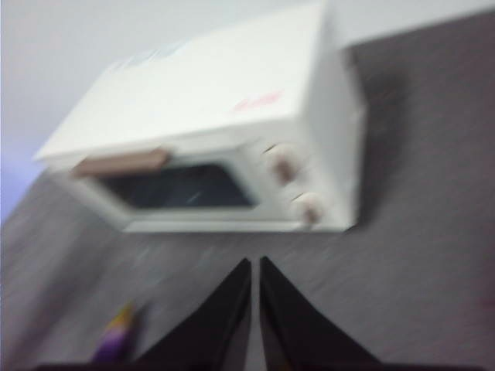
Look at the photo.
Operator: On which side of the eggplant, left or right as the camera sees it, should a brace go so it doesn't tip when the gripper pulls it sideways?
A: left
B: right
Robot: B
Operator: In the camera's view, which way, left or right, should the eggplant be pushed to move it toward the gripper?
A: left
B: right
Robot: B
